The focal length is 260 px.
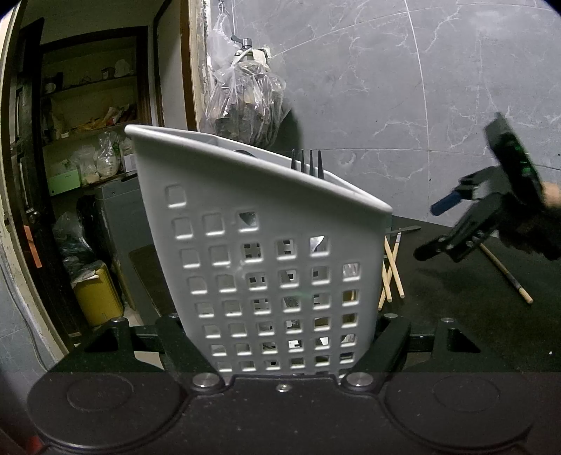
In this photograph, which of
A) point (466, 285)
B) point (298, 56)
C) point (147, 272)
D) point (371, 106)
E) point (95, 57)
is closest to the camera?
point (466, 285)

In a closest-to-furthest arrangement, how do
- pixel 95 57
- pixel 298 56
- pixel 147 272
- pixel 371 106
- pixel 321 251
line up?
1. pixel 321 251
2. pixel 147 272
3. pixel 371 106
4. pixel 298 56
5. pixel 95 57

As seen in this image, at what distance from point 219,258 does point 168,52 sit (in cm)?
185.2

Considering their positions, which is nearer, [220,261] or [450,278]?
[220,261]

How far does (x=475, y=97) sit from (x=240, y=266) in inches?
19.00

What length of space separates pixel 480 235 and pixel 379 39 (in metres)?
0.450

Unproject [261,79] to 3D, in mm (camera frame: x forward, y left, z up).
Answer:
(528, 53, 380)

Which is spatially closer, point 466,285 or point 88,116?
point 466,285

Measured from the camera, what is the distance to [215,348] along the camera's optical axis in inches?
3.57

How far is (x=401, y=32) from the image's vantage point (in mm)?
349

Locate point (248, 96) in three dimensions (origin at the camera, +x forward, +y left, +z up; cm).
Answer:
(51.7, 7.7, 32.6)

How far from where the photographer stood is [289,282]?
79 mm

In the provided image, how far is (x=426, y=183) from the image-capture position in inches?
17.55

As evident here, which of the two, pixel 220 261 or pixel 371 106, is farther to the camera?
pixel 371 106

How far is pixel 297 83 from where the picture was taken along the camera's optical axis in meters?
0.598

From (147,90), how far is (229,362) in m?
2.060

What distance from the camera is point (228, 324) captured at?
3.33 inches

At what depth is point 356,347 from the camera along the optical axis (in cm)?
8.8

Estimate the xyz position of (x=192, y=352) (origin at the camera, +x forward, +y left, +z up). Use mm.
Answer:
(72, 28, -33)

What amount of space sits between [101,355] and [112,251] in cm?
127.9

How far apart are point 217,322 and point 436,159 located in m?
0.485

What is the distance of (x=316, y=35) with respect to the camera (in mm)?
492

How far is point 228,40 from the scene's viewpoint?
606mm
